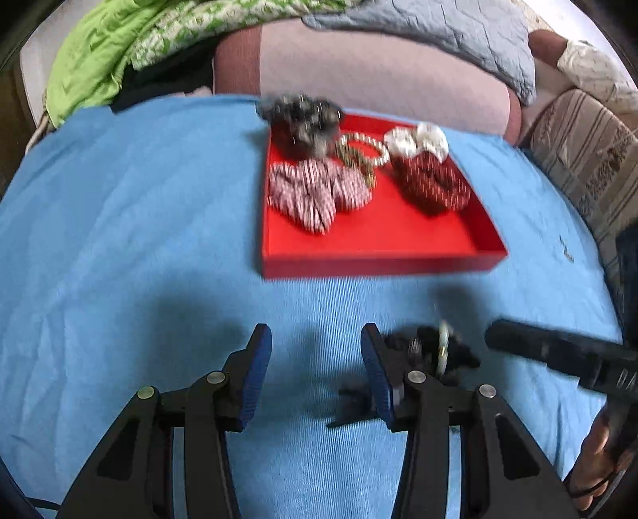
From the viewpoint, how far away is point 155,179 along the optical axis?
22.4 centimetres

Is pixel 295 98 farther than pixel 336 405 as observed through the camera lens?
Yes

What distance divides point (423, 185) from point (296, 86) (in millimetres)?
328

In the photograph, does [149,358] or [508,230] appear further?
[508,230]

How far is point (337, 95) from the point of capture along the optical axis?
39.4cm

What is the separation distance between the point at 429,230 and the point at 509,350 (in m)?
0.16

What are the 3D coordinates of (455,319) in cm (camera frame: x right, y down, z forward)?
(12.1, 4.6, 18.6)

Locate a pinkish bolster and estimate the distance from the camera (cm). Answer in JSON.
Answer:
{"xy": [379, 76], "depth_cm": 36.3}

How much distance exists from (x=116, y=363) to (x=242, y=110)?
0.40 meters

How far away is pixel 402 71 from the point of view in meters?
0.36

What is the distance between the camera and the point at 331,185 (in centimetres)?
20.6

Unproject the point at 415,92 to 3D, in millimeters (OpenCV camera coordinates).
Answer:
(206, -364, 388)

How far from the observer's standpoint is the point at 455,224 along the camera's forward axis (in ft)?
0.81

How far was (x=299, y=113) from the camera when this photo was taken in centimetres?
22.2

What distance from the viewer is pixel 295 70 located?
34.7cm

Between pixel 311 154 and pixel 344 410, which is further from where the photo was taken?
pixel 311 154

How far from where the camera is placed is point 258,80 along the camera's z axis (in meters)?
0.35

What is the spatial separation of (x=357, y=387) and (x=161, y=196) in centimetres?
25.2
